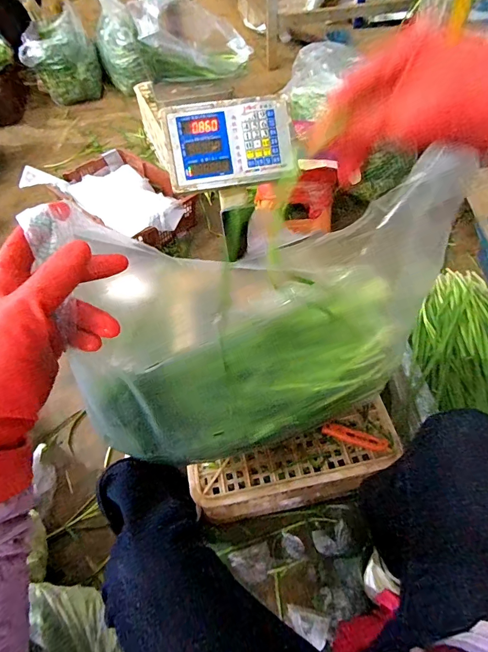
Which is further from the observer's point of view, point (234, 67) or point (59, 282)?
point (234, 67)

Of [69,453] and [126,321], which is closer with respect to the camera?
[69,453]

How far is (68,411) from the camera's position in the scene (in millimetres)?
910

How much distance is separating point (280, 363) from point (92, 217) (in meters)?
0.829

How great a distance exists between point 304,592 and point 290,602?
0.099 ft

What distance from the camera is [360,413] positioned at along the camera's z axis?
709mm

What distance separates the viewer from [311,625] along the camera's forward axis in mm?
653

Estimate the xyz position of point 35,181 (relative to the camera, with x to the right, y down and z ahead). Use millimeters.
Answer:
(-693, -479, 1206)

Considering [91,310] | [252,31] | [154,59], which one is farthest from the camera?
[252,31]

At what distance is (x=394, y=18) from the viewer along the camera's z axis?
69.67 inches

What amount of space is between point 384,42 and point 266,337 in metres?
2.061

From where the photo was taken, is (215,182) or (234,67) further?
(234,67)

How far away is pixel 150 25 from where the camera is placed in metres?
1.087

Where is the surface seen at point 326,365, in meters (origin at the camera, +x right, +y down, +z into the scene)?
(0.128, 0.061, 0.569)

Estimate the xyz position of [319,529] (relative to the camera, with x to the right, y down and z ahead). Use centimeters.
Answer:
(15.1, 40.7, 74.0)

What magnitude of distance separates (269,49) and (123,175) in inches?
48.98

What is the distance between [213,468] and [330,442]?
0.219 meters

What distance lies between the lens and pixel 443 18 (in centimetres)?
126.1

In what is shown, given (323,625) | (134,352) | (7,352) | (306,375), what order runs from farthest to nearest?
(134,352) → (323,625) → (306,375) → (7,352)

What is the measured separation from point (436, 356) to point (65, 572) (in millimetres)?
841

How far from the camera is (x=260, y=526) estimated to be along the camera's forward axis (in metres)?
0.746

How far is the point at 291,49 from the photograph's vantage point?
216.1 cm

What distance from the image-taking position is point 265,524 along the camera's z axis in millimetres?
748
